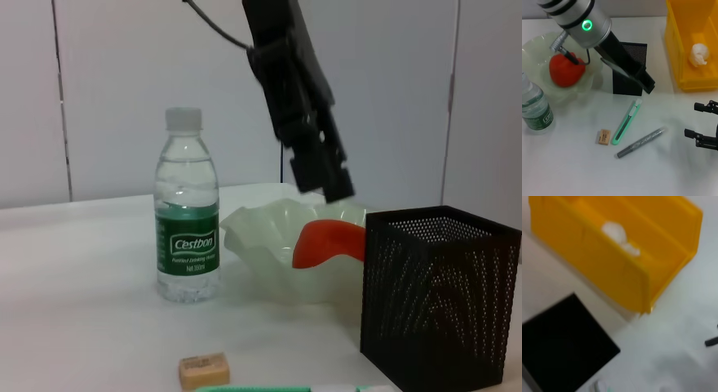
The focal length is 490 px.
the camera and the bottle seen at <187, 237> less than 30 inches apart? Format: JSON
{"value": true}
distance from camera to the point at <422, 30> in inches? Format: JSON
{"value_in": 26.4}
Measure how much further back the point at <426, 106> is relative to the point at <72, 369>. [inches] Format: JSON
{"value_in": 12.9}
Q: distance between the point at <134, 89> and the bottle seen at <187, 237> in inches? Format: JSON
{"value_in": 20.3}
